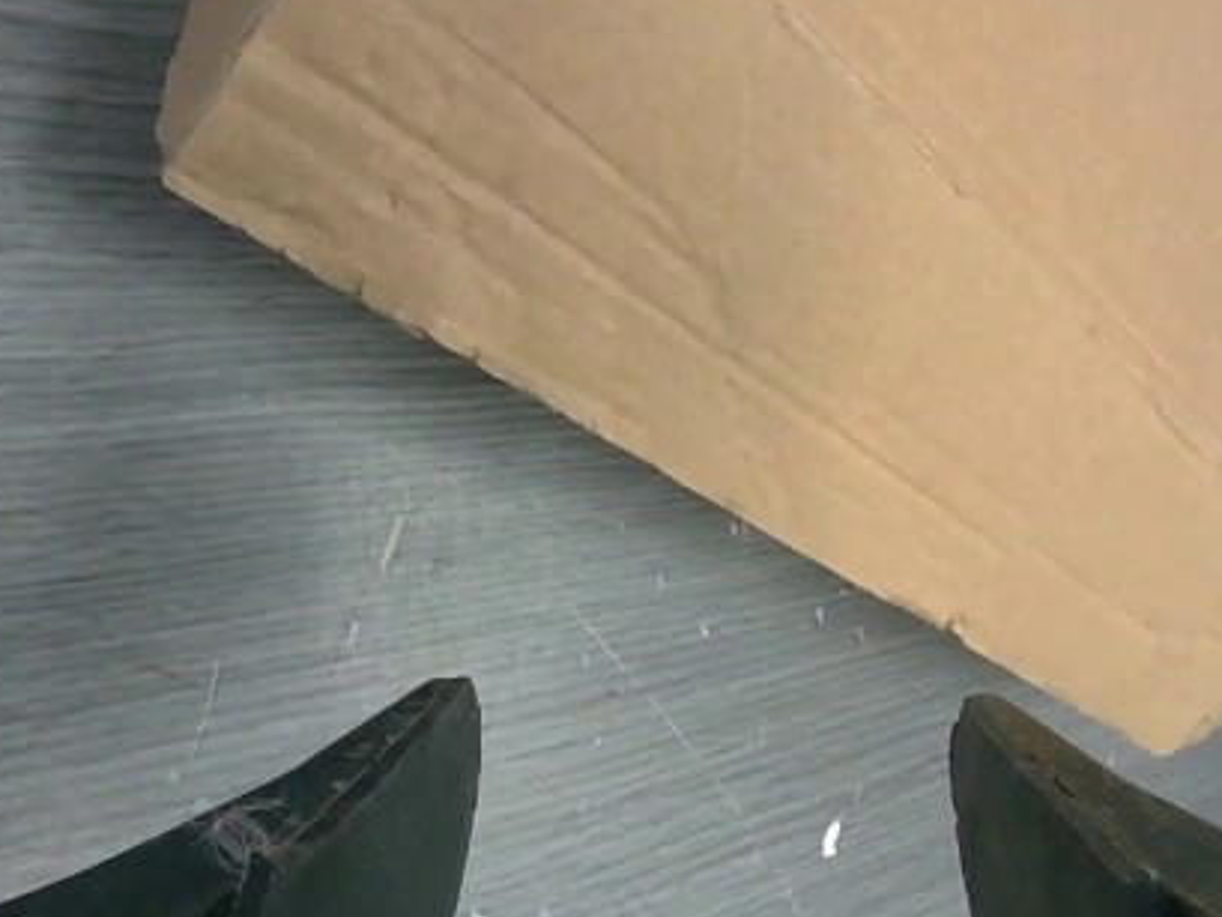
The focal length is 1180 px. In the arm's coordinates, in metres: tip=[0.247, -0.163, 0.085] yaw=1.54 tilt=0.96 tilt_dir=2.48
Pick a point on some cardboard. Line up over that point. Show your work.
Cardboard: pixel (942, 198)
Where the gripper would land: (424, 604)
Gap right in the image ≈ 0.050 m
Gap up in the image ≈ 0.067 m
Image right, in the arm's axes = (cos(yaw), sin(yaw)) = (cos(1.54), sin(1.54)) = (0.031, 1.000)
Image up, in the arm's axes = (-sin(yaw), cos(yaw)) = (-1.000, 0.031)
Move = gap right * image right + gap up * image up = 0.050 * (0.031, 1.000) + 0.067 * (-1.000, 0.031) = (-0.065, 0.052) m
New position = tip + move = (0.247, -0.163) + (-0.065, 0.052) = (0.182, -0.111) m
Distance to move = sqrt((-0.065)^2 + 0.052^2) = 0.083 m
Lined up to begin with (within 0.02 m)? 0.083 >= 0.02, so no
